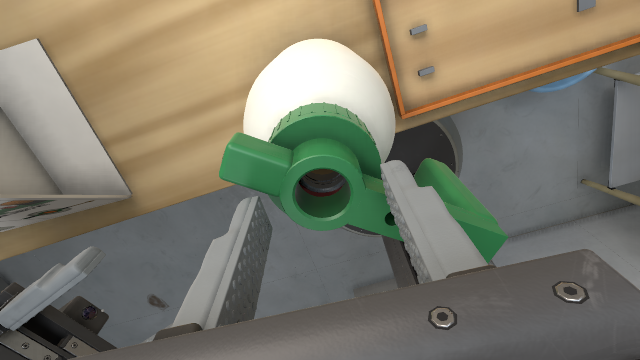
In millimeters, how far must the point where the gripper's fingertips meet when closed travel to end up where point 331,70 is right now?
96

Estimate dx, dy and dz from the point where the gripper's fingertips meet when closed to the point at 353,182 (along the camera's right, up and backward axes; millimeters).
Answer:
(14, 7, -1)

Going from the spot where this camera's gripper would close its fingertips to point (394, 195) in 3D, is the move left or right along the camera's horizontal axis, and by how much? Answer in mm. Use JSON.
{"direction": "right", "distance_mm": 26}

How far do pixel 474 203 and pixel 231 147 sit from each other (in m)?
0.14

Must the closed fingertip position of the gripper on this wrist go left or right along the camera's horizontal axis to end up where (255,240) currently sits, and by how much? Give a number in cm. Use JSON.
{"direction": "left", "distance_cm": 2.8}

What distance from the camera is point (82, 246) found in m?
1.48

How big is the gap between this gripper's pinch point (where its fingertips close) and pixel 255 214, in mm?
33

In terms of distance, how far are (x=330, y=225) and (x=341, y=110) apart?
6.4cm

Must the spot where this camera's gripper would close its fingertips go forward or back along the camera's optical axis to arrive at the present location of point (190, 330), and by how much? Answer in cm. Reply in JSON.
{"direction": "back", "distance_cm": 7.1}

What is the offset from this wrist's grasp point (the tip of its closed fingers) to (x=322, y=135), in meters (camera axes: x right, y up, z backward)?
(0.000, 0.031, -0.015)

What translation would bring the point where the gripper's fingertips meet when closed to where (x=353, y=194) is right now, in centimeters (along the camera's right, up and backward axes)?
(1.4, 0.1, -0.3)

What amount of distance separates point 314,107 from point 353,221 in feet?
0.22

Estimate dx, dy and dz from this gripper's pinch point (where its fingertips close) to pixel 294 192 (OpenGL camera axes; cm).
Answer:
(-1.4, 0.2, -0.4)

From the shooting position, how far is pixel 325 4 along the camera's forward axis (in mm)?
325

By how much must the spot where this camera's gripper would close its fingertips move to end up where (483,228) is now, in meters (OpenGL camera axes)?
(0.082, -0.017, -0.014)

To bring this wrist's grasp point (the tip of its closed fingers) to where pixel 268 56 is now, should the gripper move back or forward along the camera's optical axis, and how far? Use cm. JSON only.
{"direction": "forward", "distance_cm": 19.3}

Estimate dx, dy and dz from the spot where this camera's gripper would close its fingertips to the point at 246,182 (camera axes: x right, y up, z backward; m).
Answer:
(-0.036, 0.007, 0.000)

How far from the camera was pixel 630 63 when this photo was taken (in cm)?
116.2

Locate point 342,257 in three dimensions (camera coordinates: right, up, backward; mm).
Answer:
(106, -367, -1529)

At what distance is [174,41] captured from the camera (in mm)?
338
